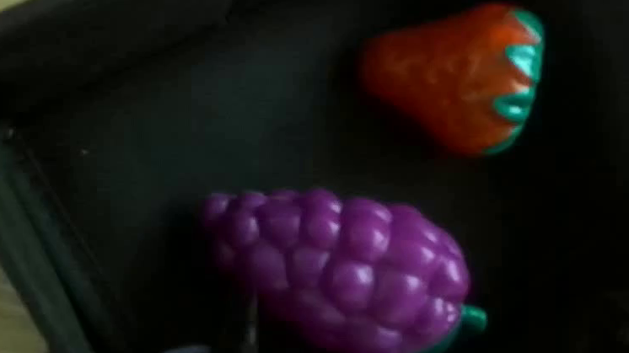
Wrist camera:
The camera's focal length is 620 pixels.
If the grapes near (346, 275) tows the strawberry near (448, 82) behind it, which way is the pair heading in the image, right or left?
left
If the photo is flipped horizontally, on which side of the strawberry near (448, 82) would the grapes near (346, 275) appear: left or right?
right
